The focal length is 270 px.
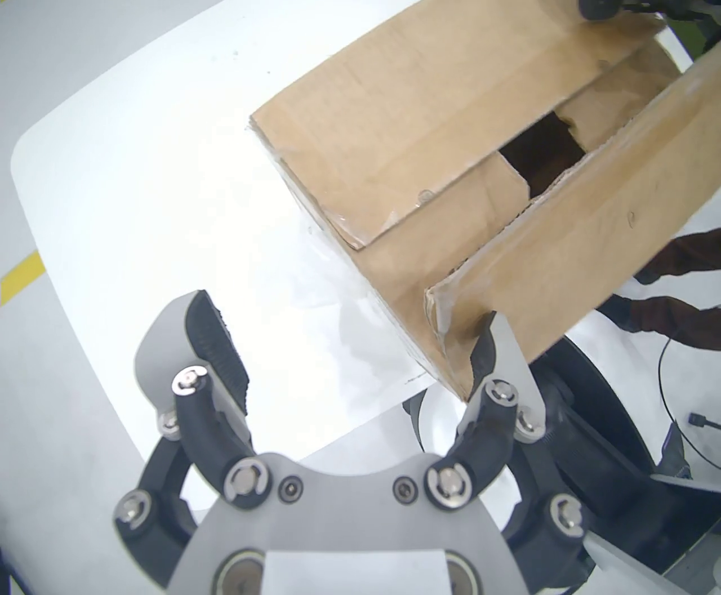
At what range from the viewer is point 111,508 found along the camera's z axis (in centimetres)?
93.7

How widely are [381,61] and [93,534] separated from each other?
1.687 m

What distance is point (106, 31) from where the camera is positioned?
0.891m

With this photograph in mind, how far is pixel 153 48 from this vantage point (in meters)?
0.337

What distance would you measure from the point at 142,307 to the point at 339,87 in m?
0.341

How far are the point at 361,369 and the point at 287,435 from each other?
125 millimetres

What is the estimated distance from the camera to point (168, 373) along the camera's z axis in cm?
7.9

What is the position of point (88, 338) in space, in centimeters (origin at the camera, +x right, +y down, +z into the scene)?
(-34.4, 4.9, 33.4)

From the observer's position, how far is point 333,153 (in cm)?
17.2

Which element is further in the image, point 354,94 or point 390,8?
point 390,8

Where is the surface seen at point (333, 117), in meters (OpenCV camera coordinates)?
(-0.011, -0.120, 0.173)

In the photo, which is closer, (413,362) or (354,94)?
(354,94)

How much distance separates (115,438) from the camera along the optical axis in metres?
0.947

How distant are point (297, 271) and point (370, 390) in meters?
0.174

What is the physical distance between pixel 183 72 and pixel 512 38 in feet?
1.301

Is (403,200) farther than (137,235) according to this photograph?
No

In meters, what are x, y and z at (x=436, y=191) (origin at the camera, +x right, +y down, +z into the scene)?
(0.055, -0.069, 0.169)

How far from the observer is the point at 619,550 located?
16.29 inches

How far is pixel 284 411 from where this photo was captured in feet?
1.097

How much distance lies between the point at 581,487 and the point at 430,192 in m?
0.770

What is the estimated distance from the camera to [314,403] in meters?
0.334
